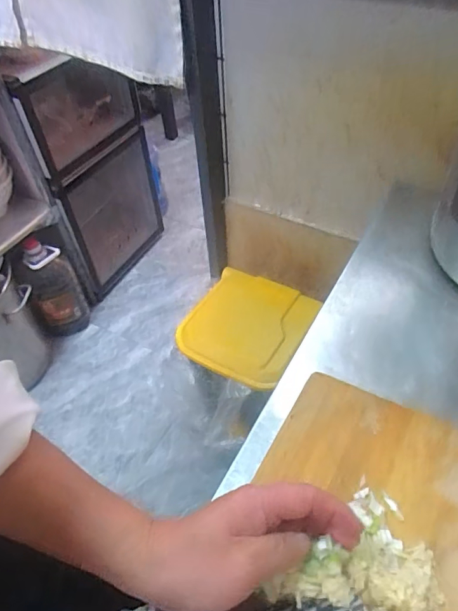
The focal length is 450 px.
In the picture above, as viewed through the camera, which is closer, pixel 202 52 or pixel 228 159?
pixel 202 52

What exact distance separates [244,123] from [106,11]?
30.3 cm

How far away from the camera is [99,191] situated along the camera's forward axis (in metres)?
1.682

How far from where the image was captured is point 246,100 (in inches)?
34.92

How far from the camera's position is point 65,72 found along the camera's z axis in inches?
52.04

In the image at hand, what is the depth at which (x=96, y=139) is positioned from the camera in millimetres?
1456

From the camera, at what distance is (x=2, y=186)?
122.7 cm

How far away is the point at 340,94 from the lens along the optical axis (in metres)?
0.810

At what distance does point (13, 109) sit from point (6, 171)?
0.168 m

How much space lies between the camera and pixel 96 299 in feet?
5.160

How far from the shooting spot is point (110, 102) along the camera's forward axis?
1406 millimetres

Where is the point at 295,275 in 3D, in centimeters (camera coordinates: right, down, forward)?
(15.6, -6.9, 104.2)

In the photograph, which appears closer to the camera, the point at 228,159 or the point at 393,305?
the point at 393,305

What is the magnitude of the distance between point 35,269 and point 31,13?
0.626 m

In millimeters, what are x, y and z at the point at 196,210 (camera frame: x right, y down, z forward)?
(-126, -370, 1802)

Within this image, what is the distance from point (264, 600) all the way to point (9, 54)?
1268mm

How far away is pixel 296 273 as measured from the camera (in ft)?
3.413

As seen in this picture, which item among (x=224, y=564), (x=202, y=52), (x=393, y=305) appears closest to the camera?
(x=224, y=564)

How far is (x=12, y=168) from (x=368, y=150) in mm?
924

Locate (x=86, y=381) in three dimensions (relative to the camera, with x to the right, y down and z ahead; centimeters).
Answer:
(-43.8, 23.5, 140.5)

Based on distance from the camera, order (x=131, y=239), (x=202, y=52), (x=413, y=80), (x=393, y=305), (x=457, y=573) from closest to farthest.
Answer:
(x=457, y=573) → (x=393, y=305) → (x=413, y=80) → (x=202, y=52) → (x=131, y=239)

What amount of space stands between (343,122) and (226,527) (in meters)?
0.782

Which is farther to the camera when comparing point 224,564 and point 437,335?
point 437,335
